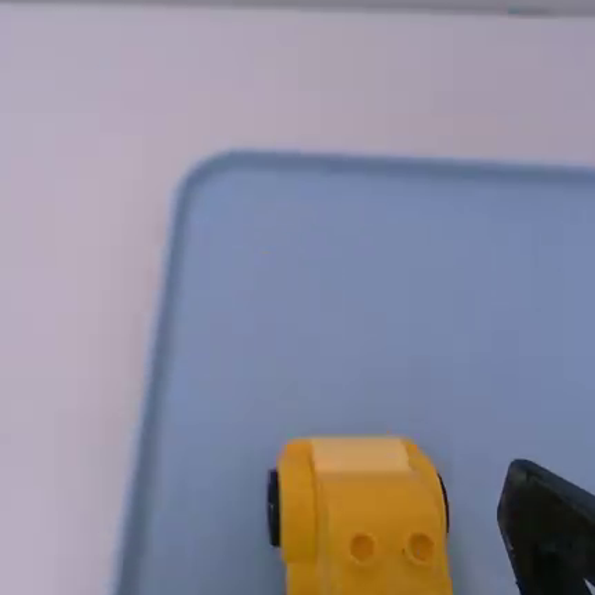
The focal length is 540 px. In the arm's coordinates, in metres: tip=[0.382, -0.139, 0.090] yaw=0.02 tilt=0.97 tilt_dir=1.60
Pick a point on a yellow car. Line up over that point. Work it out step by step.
Yellow car: pixel (362, 525)
Going straight down, the gripper lands at: (244, 551)
Gap right in the picture ≈ 0.034 m
Gap up in the picture ≈ 0.002 m
Picture right, in the arm's axes = (cos(yaw), sin(yaw)) = (cos(0.02), sin(0.02)) = (1.000, 0.020)
Picture up, in the arm's axes = (-sin(yaw), cos(yaw)) = (-0.020, 1.000)
Move = gap right × picture right + gap up × picture up = 0.034 × (1.000, 0.020) + 0.002 × (-0.020, 1.000) = (0.034, 0.003) m
Goal = tip + move = (0.382, -0.139) + (0.034, 0.003) = (0.416, -0.136) m
Distance to move = √(0.034² + 0.003²) = 0.034 m
Lined up to begin with (within 0.02 m)? 0.034 ≥ 0.02, so no
